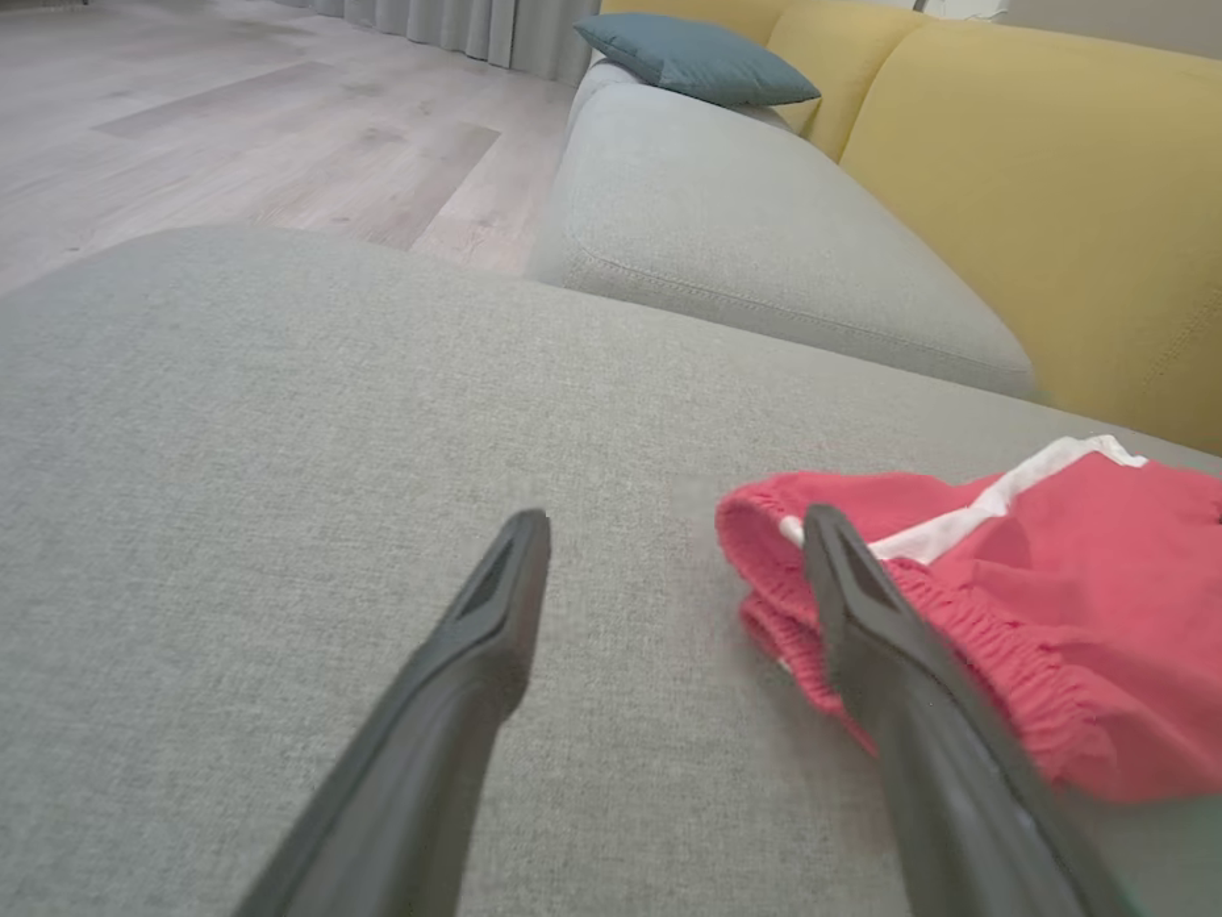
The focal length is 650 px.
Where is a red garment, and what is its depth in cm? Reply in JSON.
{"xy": [1108, 655], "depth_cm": 17.3}
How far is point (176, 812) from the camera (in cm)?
14.1
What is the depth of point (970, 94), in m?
1.041
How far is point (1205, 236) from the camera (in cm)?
59.7
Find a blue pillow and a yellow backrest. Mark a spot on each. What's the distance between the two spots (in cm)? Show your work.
Blue pillow: at (687, 57), depth ≈ 148.3 cm
Yellow backrest: at (1213, 221), depth ≈ 59.1 cm
Offset across the image ≈ 87.2 cm
Depth offset = 148.3 − 59.1 = 89.2 cm
Distance = √(offset across the image² + depth offset²) = √(87.2² + 89.2²) = 124.7 cm
